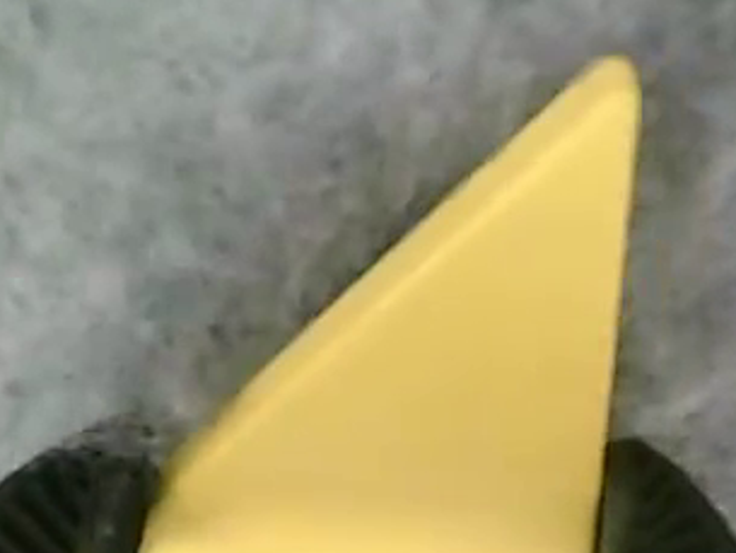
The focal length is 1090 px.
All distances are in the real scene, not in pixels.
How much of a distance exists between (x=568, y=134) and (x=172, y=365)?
0.154ft

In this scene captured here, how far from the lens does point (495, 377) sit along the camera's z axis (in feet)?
0.347

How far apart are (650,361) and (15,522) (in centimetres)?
6.5

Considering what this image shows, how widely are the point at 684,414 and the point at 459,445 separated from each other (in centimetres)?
2.6

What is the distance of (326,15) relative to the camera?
97 mm

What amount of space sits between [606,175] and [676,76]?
0.011 meters

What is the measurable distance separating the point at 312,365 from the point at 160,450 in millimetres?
24

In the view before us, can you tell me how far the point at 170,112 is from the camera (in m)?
0.101

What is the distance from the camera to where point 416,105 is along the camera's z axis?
0.332 feet

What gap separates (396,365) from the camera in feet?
0.343

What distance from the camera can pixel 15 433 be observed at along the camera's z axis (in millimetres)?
118

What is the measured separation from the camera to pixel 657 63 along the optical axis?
10.0 cm

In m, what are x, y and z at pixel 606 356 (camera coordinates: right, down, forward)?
(0.022, 0.007, 0.105)

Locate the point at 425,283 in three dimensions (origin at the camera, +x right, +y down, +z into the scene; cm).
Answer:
(0.5, 0.1, 10.0)

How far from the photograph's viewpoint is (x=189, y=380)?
0.115 metres

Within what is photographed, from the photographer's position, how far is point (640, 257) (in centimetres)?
10.9

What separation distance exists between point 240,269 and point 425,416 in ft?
0.076

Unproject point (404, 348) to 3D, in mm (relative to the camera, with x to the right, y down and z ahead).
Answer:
(3, 7, 104)
